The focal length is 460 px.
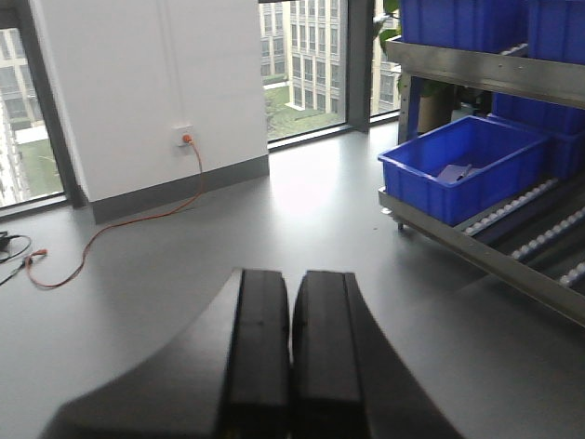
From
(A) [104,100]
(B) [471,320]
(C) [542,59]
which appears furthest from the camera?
(A) [104,100]

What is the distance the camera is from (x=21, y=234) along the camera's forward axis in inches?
79.79

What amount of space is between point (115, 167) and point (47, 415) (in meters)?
1.10

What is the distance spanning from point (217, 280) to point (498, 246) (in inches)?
37.12

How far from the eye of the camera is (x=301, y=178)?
2.43 m

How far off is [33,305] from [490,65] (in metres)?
1.63

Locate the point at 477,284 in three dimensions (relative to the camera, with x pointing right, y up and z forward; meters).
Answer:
(0.622, -0.217, 1.592)

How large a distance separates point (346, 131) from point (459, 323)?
1.79 m

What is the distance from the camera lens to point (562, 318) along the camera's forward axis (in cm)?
142.8

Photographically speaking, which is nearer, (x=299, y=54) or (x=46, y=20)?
(x=46, y=20)

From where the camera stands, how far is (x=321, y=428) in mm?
77

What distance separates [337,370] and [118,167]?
2120mm

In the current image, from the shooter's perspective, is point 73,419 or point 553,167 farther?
point 553,167

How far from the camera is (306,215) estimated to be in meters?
2.06

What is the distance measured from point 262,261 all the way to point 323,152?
1154 millimetres

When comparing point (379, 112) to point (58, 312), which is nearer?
point (58, 312)

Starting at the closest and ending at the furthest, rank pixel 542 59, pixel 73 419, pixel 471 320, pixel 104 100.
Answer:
1. pixel 73 419
2. pixel 542 59
3. pixel 471 320
4. pixel 104 100

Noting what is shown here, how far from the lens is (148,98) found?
200.3 centimetres

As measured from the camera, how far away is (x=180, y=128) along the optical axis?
2.13 meters

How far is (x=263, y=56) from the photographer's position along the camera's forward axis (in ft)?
8.48

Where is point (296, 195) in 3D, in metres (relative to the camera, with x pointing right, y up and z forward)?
(0.017, 0.116, 2.242)

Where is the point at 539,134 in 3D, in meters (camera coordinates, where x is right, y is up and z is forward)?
(0.858, 0.297, 1.630)

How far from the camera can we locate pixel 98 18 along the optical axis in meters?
1.80
